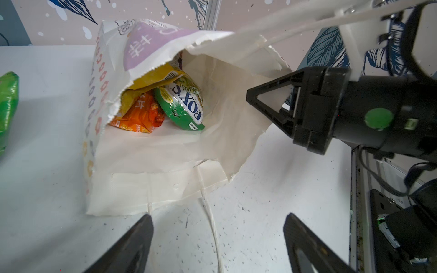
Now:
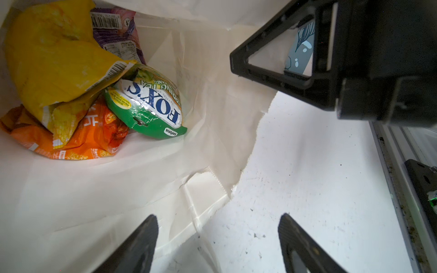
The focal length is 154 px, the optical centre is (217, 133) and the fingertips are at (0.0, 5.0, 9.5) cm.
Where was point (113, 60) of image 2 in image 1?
[170, 69]
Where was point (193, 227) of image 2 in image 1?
[200, 193]
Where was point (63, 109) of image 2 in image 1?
[129, 93]
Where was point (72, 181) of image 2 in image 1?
[121, 143]
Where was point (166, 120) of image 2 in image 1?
[192, 117]
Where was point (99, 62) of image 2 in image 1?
[161, 69]
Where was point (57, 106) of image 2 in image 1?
[127, 91]
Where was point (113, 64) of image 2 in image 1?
[169, 72]
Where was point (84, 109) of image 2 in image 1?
[138, 95]
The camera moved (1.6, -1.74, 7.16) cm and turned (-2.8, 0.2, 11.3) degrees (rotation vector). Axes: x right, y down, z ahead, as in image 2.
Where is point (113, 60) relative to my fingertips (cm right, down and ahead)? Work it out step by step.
Match in image 1: (170, 69)
Lens distortion: small
Without the rotation = (170, 69) rotated by (2.8, -0.2, -11.3) degrees = (156, 71)
Parallax in x = 156 - 113 = 43 px
Pixels from centre = 156 - 217 = -61 px
Depth = (focal length × move right - pixels from centre × move ahead) / parallax = (154 × 1.6 - (-61) × 7.16) / 43 = (246.4 - (-436.76)) / 43 = 683.16 / 43 = 15.9 cm
Right of the camera ≈ -10.8 cm
Down from the camera ≈ -7.1 cm
From the fingertips = (right, down, depth) - fingertips = (-10.8, -7.1, 15.9) - (0.0, 5.0, 9.5) = (-10.8, -12.1, 6.4) cm
If I closed now, would that point be between the fingertips? no
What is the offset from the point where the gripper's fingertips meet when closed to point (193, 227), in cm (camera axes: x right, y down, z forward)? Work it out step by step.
Match in image 1: (200, 193)
Lens distortion: small
Without the rotation = (200, 193) rotated by (2.8, -0.2, -11.3) degrees = (211, 187)
Parallax in y = 187 - 227 = -40 px
Pixels from centre = 187 - 133 = 54 px
Depth = (focal length × move down - pixels from centre × move ahead) / parallax = (154 × (-1.74) - 54 × 7.16) / (-40) = (-267.96 - 386.64) / (-40) = -654.6 / (-40) = 16.4 cm
Right of the camera ≈ -2.5 cm
Down from the camera ≈ 9.4 cm
From the fingertips = (right, down, depth) - fingertips = (-2.5, 9.4, 16.4) - (0.0, 5.0, 9.5) = (-2.5, 4.4, 6.9) cm
If I closed now, would that point be between the fingertips? no
